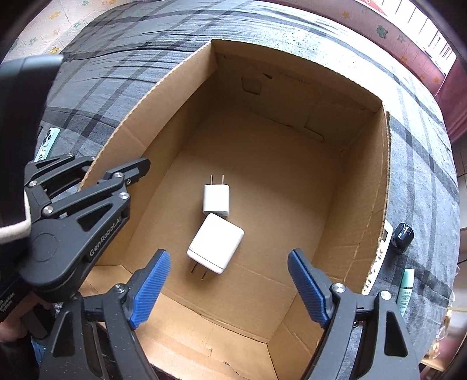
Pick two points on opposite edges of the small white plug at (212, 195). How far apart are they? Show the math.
Physical size ≈ 2.7 cm
Edge pixels: (203, 195), (229, 195)
Size in the image = 229 − 203 = 26 px
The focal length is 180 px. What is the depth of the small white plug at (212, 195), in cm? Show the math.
Distance from the camera = focal length × physical size ÷ size in the image = 180 × 2.7 ÷ 26 = 18.7 cm
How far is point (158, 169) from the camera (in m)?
0.201
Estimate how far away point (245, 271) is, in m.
0.190
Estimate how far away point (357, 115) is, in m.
0.155
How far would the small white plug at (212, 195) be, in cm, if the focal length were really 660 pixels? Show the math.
Distance from the camera = focal length × physical size ÷ size in the image = 660 × 2.7 ÷ 26 = 68.5 cm
